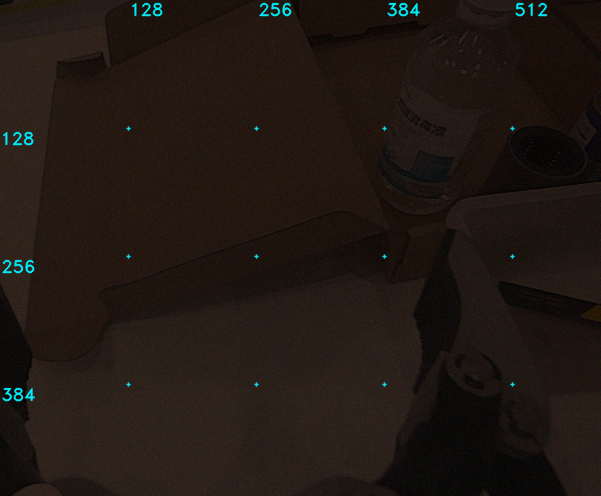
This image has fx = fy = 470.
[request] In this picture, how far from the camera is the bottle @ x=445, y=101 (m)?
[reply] 0.31m.
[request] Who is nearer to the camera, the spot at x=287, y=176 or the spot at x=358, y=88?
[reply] The spot at x=287, y=176.
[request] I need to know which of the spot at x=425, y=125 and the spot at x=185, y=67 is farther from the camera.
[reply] The spot at x=185, y=67.
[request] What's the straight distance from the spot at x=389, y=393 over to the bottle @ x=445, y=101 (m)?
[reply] 0.19m.
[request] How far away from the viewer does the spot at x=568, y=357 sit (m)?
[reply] 0.35m.
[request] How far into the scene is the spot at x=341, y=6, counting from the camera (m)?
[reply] 0.49m.
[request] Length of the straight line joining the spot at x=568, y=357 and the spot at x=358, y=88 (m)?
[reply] 0.29m.
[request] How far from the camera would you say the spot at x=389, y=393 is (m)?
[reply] 0.33m.
